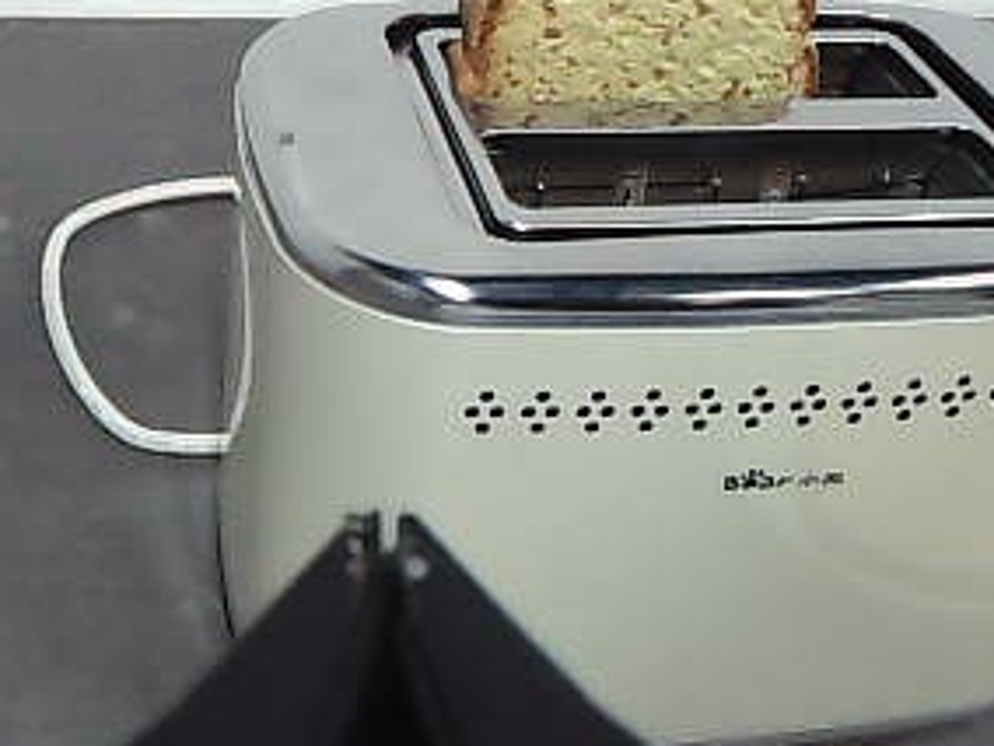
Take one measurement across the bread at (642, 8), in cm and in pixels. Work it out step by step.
Actual size ≈ 10.1 cm
Edges: (459, 12), (812, 6)
Apparent size = √((812 - 459)² + (12 - 6)²) = 353 px
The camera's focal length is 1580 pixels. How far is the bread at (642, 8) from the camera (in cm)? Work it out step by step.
Depth = focal length · actual size / apparent size = 1580 · 10.1 / 353 = 45.2 cm
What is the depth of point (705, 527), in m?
0.401
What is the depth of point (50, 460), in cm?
56.5
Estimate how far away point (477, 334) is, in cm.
35.7
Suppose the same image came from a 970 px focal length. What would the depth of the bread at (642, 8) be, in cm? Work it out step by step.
Depth = focal length · actual size / apparent size = 970 · 10.1 / 353 = 27.8 cm
